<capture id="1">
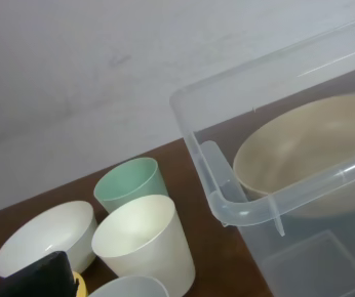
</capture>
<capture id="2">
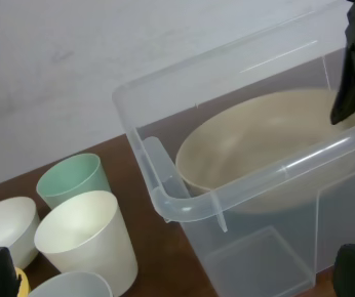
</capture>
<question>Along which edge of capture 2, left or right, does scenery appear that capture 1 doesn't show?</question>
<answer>right</answer>
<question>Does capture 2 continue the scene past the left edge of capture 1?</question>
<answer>no</answer>
